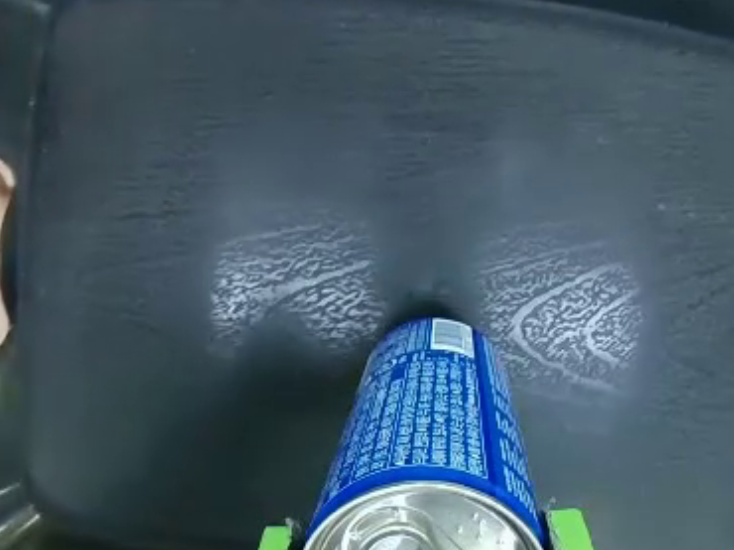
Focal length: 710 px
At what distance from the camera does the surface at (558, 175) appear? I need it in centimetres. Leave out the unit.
30.1
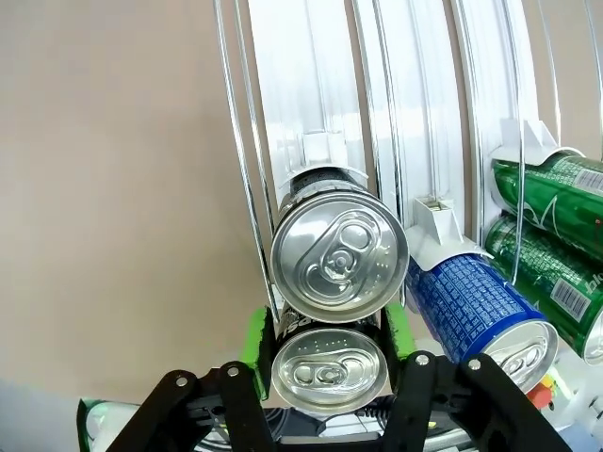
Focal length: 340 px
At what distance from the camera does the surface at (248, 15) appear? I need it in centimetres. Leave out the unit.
20.0
